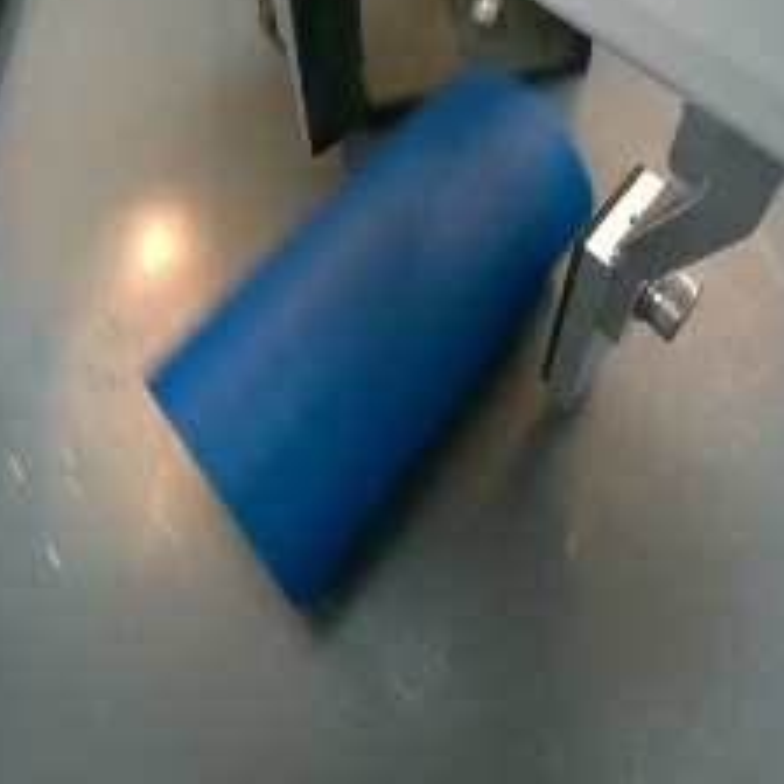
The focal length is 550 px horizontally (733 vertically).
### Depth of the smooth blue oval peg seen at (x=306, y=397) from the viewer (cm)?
10.2 centimeters.

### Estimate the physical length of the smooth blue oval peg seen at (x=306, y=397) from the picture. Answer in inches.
3.8 inches.

